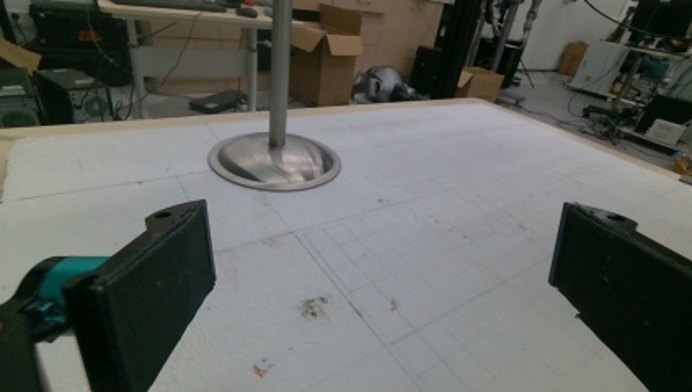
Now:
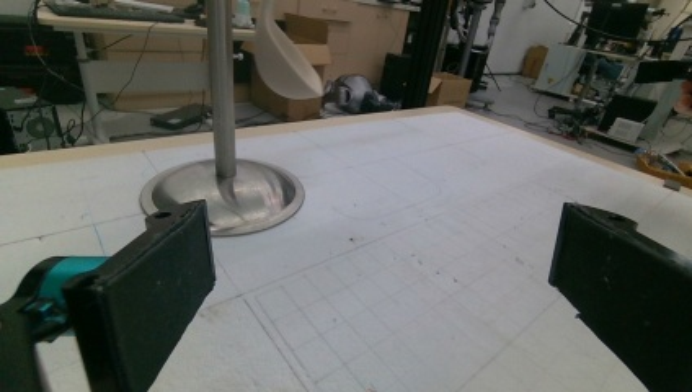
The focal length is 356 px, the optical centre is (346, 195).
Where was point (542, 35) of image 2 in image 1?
[583, 30]
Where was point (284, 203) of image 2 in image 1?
[323, 170]
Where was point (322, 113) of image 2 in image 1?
[351, 103]
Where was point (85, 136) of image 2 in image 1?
[132, 116]
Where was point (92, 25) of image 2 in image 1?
[146, 13]
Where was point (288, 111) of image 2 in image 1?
[318, 100]
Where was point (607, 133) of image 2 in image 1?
[645, 134]
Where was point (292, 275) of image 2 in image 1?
[332, 222]
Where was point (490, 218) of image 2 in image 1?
[501, 193]
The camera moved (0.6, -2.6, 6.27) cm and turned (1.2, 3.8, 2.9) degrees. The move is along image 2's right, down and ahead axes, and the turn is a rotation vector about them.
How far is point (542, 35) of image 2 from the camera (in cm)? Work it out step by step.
In image 1: (583, 30)
Lens distortion: small
Corrected for the turn = (583, 30) rotated by (-1.2, -3.8, -2.9) degrees = (540, 35)
Shift in x = 540 - 542 = -2 px, too small to triangulate
Depth: about 456.8 cm
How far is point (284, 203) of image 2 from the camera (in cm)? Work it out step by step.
In image 1: (323, 170)
Lens distortion: small
Corrected for the turn = (323, 170) rotated by (-1.2, -3.8, -2.9) degrees = (298, 179)
Shift in y = 179 - 203 = -24 px
Pixels from centre = 179 - 195 = -16 px
Depth = (focal length * move down - pixels from centre * move ahead) / shift = (356 * (-2.6) - (-16) * 6.27) / (-24) = (-925.6 - (-100.32)) / (-24) = -825.28 / (-24) = 34.4 cm
